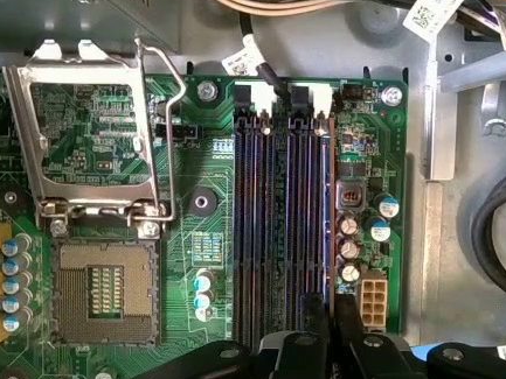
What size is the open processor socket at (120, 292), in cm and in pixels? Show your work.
Physical size ≈ 4.1 cm
Opposite edges: (54, 292), (158, 292)
Size in pixels = 158 - 54 = 104 px
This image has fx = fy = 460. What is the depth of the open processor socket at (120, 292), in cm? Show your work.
Depth = focal length * physical size / size in pixels = 460 * 4.1 / 104 = 18.1 cm
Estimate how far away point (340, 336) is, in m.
0.13
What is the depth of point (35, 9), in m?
0.12
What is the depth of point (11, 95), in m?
0.15
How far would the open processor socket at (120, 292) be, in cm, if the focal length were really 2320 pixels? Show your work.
Depth = focal length * physical size / size in pixels = 2320 * 4.1 / 104 = 91.5 cm
